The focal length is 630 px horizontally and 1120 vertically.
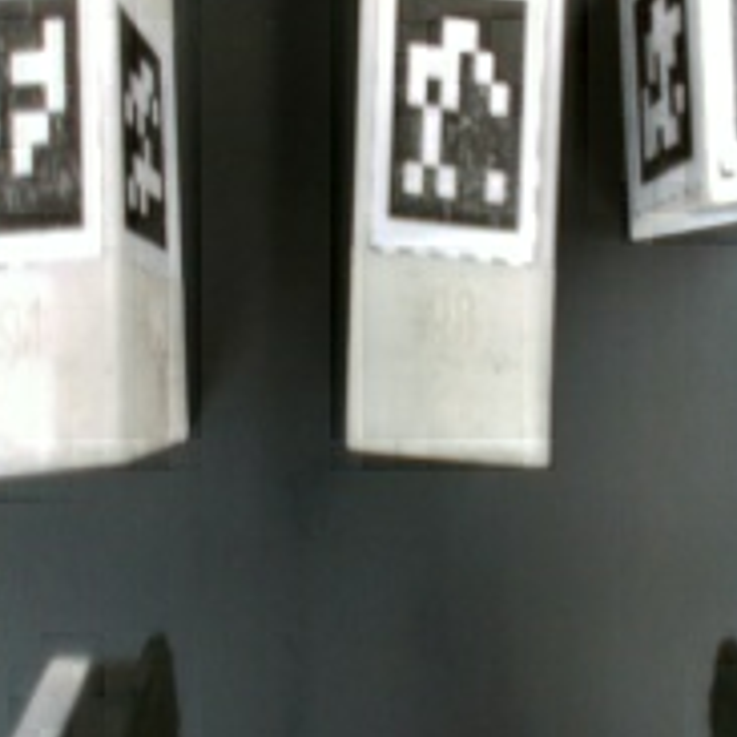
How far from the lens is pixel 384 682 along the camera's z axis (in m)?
0.127

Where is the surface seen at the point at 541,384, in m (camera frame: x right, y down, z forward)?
(0.027, 0.001, 0.097)

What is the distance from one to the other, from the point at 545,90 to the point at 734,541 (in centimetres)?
7.1

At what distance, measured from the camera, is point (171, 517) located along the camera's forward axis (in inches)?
5.00

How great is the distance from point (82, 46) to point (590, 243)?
9.2cm

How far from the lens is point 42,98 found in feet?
0.319

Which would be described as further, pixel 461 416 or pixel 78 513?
pixel 78 513

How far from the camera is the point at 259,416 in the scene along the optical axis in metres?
0.126

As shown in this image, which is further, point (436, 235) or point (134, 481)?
point (134, 481)

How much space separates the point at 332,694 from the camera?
127 millimetres

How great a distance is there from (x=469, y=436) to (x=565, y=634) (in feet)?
0.151

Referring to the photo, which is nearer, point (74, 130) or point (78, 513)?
point (74, 130)

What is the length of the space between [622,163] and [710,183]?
1.14 inches

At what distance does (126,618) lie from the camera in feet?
0.418

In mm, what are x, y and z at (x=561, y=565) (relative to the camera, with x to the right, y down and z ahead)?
(39, 22, 127)

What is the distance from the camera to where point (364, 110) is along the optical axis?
0.097 m

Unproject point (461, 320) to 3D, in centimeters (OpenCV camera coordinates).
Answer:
(1.4, -0.4, 9.7)

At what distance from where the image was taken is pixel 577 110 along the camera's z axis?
0.411 ft

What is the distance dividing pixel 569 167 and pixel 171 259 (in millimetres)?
78

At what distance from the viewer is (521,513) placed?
126mm
